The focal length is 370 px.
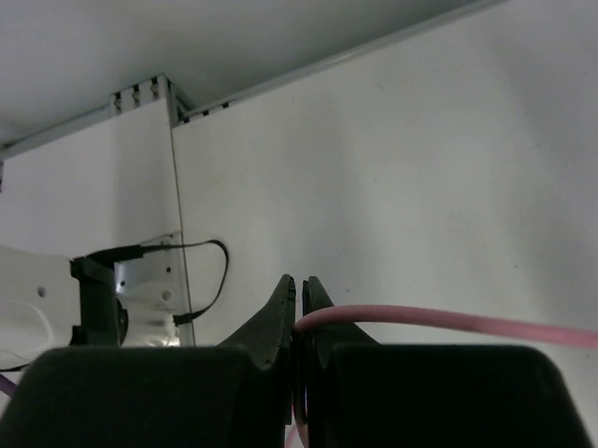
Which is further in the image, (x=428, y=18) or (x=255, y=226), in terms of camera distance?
(x=428, y=18)

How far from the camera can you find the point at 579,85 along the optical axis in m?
0.352

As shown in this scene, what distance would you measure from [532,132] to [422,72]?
0.131m

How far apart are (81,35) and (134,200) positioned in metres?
0.206

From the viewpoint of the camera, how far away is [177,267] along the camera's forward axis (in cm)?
40.7

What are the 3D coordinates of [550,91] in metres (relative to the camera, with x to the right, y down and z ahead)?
(0.249, -0.136, 0.359)

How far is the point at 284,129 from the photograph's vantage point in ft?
1.420

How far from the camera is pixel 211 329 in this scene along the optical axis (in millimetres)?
384

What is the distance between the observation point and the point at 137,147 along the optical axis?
47.3 cm

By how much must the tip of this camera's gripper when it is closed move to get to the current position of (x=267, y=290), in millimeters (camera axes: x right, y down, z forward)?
(-32, 42, 232)

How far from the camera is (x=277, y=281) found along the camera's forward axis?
0.381 meters

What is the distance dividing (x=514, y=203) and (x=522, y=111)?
99 millimetres

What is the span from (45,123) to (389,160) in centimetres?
50.7

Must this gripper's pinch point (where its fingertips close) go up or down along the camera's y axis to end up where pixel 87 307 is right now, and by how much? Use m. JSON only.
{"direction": "down", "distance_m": 0.032}

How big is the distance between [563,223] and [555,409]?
36.2cm

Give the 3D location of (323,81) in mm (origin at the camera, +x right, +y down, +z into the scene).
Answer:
(28, -174, 437)

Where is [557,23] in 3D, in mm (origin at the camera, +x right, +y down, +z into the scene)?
(267, -212, 376)

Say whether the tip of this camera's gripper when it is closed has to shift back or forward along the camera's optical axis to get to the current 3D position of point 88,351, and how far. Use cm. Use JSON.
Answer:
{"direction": "back", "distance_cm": 11.4}

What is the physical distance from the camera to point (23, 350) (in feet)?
0.700

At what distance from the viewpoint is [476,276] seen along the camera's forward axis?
0.330 meters

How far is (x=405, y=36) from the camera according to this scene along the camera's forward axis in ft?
1.397

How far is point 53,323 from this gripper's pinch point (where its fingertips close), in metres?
0.163

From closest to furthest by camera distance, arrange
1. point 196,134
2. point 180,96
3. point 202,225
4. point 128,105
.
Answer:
point 202,225, point 196,134, point 128,105, point 180,96

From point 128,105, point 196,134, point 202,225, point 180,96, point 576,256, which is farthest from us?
point 180,96

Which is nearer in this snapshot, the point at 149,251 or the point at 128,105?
the point at 149,251

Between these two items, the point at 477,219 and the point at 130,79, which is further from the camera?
the point at 130,79

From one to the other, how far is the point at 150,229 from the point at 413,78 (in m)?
0.346
